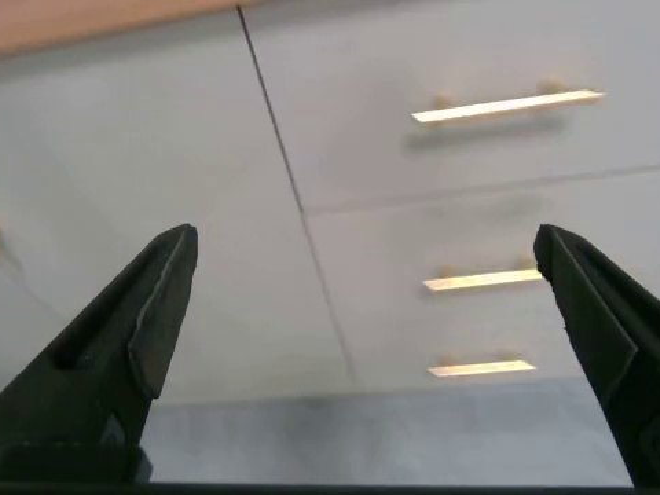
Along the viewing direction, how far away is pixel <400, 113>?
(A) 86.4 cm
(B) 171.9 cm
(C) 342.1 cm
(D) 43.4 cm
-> D
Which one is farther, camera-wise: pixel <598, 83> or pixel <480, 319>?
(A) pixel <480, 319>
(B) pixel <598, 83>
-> A
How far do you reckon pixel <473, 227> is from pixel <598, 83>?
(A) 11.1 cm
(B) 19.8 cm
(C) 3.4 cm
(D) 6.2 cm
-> B
